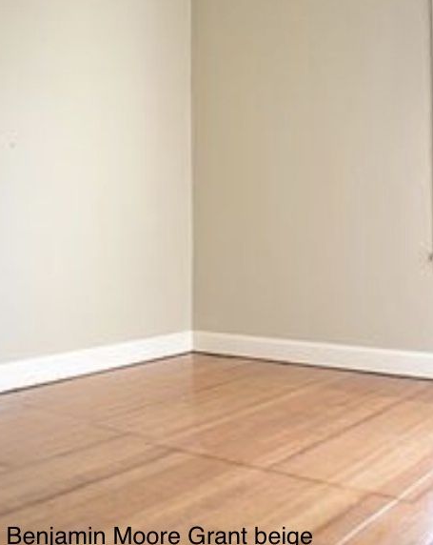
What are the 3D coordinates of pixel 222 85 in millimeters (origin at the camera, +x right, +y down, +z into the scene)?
(38, -1231, 4632)

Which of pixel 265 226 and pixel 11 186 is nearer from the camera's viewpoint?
pixel 11 186

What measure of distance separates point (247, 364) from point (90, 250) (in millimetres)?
1178

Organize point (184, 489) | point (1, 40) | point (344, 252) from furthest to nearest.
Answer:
point (344, 252) > point (1, 40) > point (184, 489)

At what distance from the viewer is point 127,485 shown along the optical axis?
225 cm

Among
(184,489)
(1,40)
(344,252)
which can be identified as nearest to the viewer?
(184,489)

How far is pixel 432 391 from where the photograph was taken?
360 centimetres

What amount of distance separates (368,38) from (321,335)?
175 centimetres

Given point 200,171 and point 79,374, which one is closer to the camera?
point 79,374

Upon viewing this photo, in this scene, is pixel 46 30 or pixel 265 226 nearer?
pixel 46 30

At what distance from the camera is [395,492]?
2.20 m

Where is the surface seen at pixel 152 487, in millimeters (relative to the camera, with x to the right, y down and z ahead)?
(-199, 668, 2224)

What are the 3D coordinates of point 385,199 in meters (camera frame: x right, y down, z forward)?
(0.96, -0.41, 4.04)

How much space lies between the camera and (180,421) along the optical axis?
3019 millimetres

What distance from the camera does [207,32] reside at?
4.68 metres

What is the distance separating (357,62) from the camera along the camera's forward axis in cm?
410

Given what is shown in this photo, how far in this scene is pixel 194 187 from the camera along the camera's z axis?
15.7ft

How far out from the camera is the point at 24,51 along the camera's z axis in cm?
364

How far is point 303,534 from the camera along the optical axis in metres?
1.88

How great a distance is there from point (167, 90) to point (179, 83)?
151mm

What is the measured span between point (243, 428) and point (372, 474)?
26.7 inches

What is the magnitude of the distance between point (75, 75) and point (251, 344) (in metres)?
1.96

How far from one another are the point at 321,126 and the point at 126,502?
9.16 ft
